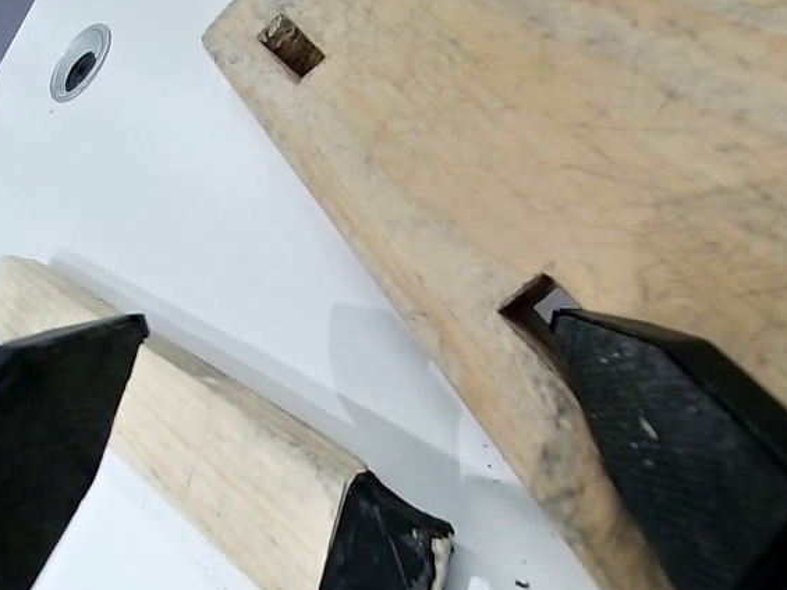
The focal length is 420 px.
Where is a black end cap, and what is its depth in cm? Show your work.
Pixel: (379, 548)
Endpoints: (328, 548), (445, 576)
Size in the image = √((445 - 328)² + (576 - 548)²) = 120 px
Real size ≈ 2.9 cm
Distance from the camera = focal length · real size / size in the image = 420 · 2.9 / 120 = 10.2 cm
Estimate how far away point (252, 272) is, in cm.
16.2
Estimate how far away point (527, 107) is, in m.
0.102
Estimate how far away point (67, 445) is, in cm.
7.2
